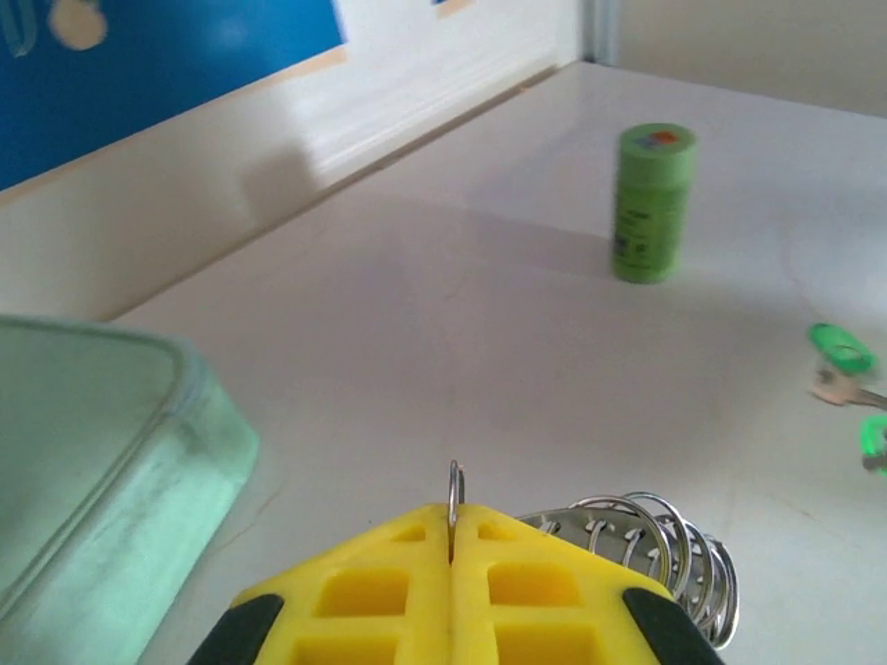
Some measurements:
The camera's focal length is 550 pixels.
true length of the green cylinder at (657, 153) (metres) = 0.114
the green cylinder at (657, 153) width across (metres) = 0.047
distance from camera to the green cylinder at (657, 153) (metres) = 0.350
